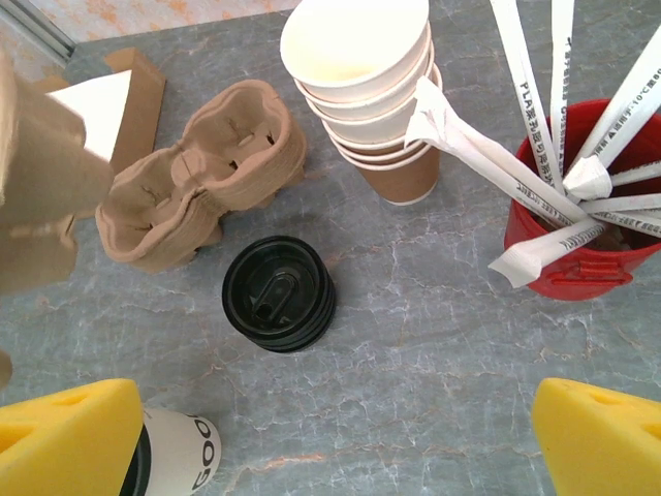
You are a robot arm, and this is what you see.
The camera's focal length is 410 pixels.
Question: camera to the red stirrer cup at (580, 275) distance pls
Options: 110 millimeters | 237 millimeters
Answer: 237 millimeters

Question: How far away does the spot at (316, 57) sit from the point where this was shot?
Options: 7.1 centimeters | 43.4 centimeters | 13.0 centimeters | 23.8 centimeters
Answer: 23.8 centimeters

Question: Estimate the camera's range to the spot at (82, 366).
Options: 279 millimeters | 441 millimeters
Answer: 441 millimeters

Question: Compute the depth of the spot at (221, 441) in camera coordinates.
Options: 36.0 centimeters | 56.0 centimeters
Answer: 36.0 centimeters

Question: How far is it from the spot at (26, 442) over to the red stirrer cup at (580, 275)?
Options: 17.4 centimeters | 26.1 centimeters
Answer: 26.1 centimeters

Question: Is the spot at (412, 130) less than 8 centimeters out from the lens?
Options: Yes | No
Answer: No

